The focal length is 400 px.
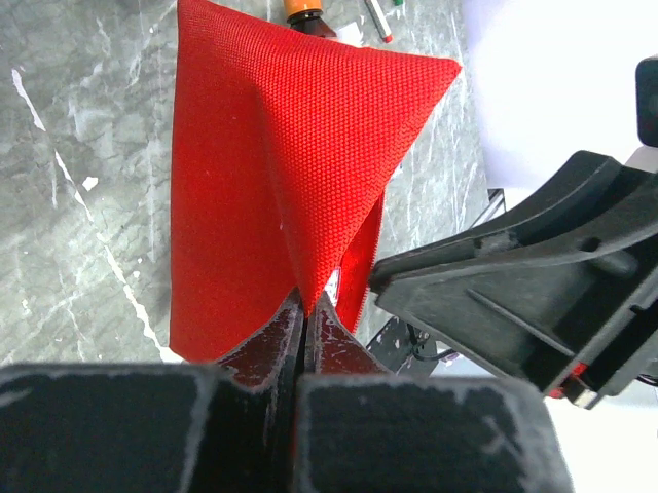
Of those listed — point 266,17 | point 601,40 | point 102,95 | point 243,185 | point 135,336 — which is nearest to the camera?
point 243,185

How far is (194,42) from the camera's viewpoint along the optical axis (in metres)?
0.141

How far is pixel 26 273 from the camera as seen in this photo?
207 mm

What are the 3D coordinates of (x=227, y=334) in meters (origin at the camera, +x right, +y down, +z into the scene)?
(-0.045, 0.039, 0.182)

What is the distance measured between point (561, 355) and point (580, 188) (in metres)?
0.072

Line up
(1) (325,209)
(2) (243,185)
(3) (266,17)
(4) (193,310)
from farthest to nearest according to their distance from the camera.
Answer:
(3) (266,17)
(4) (193,310)
(2) (243,185)
(1) (325,209)

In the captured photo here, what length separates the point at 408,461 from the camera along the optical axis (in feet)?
0.098

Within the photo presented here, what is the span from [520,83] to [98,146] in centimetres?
64.2

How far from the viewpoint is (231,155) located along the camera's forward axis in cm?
14.7

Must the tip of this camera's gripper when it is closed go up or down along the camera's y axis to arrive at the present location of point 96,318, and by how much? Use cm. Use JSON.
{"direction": "down", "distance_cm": 2.2}

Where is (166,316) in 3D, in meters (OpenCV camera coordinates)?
(-0.107, 0.045, 0.266)

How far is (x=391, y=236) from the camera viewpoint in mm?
469

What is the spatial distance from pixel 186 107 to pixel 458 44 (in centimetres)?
55.8

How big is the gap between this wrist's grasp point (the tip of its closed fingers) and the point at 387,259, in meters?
0.040

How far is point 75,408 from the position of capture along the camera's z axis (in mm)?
33

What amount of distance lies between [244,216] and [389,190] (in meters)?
0.332

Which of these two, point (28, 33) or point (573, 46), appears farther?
point (573, 46)

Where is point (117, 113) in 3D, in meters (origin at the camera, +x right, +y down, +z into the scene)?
(-0.126, -0.081, 0.238)

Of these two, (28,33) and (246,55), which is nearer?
(246,55)

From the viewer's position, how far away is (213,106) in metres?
0.144

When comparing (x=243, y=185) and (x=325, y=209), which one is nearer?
(x=325, y=209)

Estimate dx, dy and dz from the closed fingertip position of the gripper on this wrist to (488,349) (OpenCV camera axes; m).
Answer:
(0.068, 0.024, 0.023)

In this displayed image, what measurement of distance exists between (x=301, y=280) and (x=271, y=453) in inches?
2.54

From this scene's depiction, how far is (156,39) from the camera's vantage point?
254 mm

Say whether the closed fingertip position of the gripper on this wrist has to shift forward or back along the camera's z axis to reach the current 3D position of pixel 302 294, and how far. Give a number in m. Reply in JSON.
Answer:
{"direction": "back", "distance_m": 0.026}

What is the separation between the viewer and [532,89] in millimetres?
640

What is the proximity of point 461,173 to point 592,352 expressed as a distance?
0.489 metres
